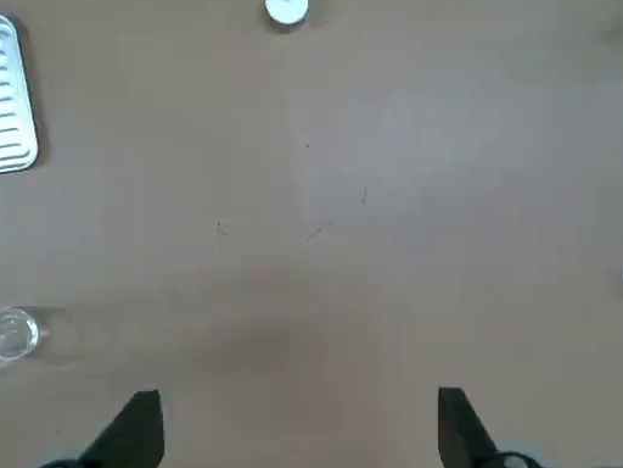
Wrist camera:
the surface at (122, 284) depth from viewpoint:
63.9 cm.
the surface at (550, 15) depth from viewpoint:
59.2 cm.
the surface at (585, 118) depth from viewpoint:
60.1 cm.
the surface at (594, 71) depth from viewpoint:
59.6 cm.
